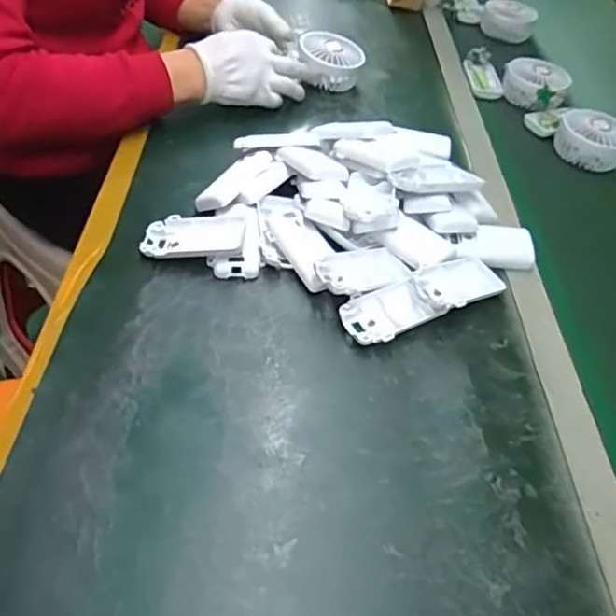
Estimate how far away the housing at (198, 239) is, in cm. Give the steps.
Endpoints: (143, 236), (243, 236)
Actual size ≈ 9.3 cm
Size in pixels = 243 - 143 = 100 px
Focal length ≈ 560 px
Depth = focal length × actual size / size in pixels = 560 × 9.3 / 100 = 52.1 cm
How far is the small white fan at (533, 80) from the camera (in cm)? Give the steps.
Endpoints: (502, 83), (572, 83)
Actual size ≈ 9.9 cm
Size in pixels = 572 - 502 = 70 px
Depth = focal length × actual size / size in pixels = 560 × 9.9 / 70 = 79.2 cm
